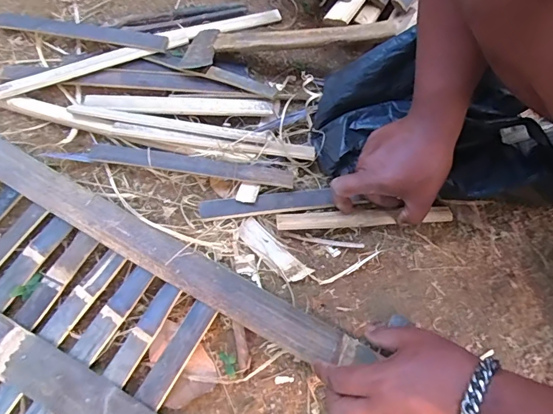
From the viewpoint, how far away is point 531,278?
18.47 inches

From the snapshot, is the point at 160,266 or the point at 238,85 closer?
the point at 160,266

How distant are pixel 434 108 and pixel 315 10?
31.8 centimetres

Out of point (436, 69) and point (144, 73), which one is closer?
point (436, 69)

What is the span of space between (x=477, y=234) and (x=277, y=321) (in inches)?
10.55

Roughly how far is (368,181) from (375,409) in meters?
0.218

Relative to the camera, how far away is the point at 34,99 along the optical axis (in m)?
0.512

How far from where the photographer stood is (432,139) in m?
0.400

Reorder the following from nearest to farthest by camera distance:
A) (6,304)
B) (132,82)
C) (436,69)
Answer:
(436,69) < (6,304) < (132,82)

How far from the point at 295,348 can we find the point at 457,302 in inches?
7.70

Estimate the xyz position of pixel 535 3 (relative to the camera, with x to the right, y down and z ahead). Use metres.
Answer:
(0.140, -0.110, 0.220)

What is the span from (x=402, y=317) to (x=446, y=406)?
0.127 m

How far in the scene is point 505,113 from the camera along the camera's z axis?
46.4 centimetres

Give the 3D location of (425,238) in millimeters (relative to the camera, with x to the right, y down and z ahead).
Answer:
(179, 38, 490)

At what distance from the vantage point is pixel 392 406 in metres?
0.327

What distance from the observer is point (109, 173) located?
48.4 cm

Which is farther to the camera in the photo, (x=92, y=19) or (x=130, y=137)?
(x=92, y=19)

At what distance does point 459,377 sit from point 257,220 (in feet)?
0.864

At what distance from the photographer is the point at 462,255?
18.98 inches

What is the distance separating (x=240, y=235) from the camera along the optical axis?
47.7cm

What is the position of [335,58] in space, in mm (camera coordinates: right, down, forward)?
(84, -212, 581)

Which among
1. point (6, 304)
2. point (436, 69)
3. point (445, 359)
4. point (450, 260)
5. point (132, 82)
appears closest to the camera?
point (445, 359)

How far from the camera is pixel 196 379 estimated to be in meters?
0.412
